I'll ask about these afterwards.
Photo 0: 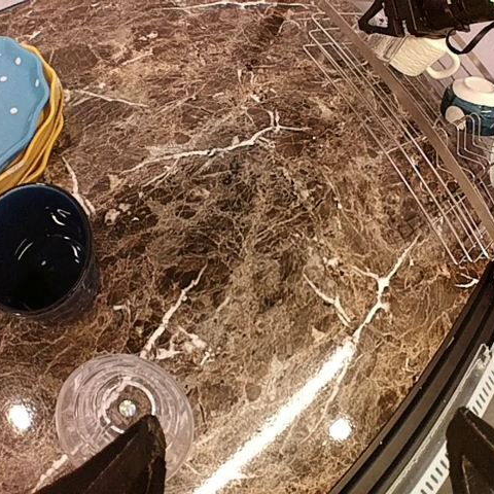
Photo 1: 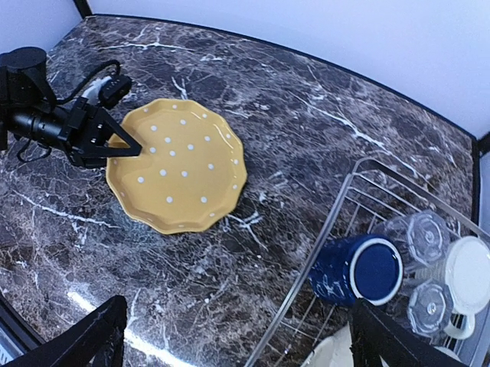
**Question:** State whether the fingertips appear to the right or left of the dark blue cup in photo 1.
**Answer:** Left.

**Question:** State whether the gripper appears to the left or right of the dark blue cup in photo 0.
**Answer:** Right.

